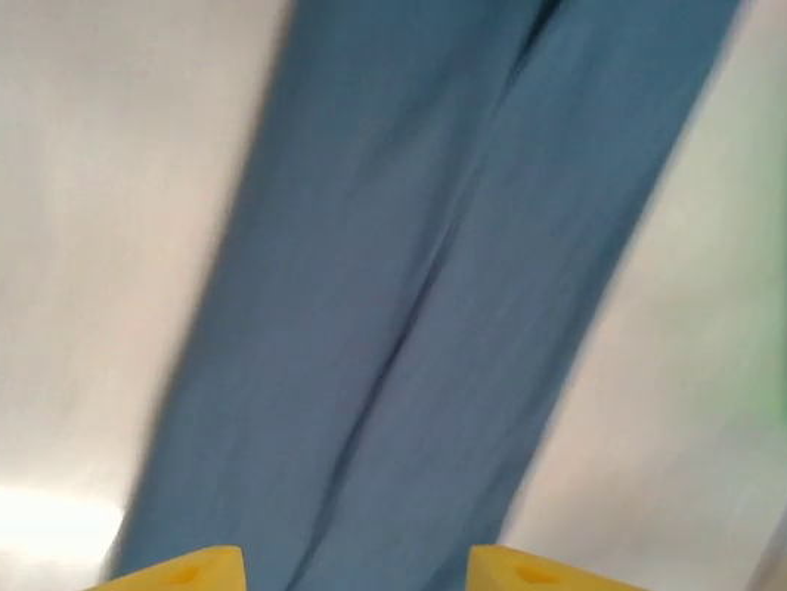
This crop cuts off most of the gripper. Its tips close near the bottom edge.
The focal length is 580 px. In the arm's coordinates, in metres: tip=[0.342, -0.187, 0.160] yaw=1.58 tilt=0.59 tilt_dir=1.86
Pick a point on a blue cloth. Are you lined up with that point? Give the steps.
Blue cloth: at (458, 155)
Where the gripper would land: (140, 362)
Offset right in the picture ≈ 0.138 m
Offset up in the picture ≈ 0.069 m
Picture right, in the arm's axes = (cos(yaw), sin(yaw)) = (cos(1.58), sin(1.58)) = (-0.009, 1.000)
Picture up, in the arm's axes = (-sin(yaw), cos(yaw)) = (-1.000, -0.009)
Move = offset right · picture right + offset up · picture up = 0.138 · (-0.009, 1.000) + 0.069 · (-1.000, -0.009) = (-0.070, 0.137) m
Target = tip + move = (0.342, -0.187) + (-0.070, 0.137) = (0.272, -0.050) m
Length of the move = √((-0.070)² + 0.137²) = 0.154 m
Lined up (within 0.02 m)? 0.154 ≥ 0.02, so no
